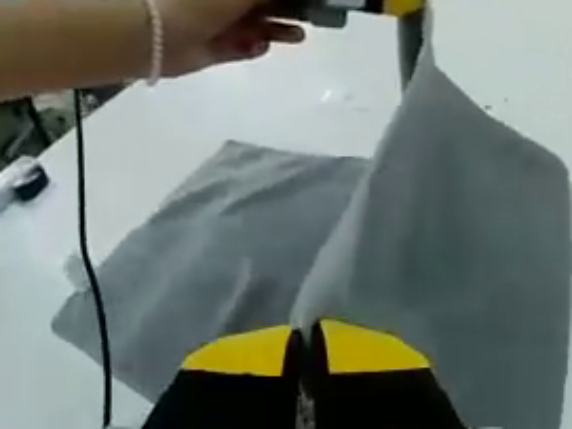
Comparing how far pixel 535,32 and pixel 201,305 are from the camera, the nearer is pixel 201,305.
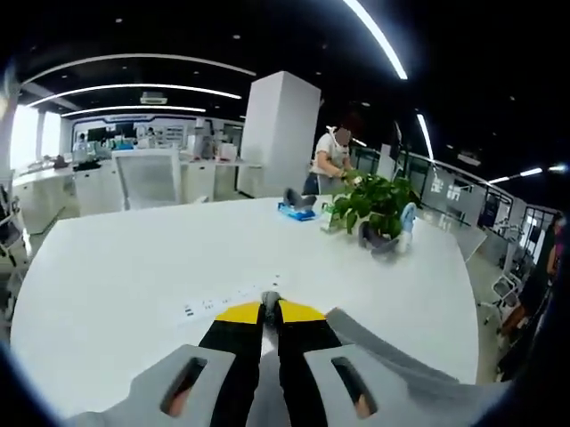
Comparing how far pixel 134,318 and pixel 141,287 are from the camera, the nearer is pixel 134,318.
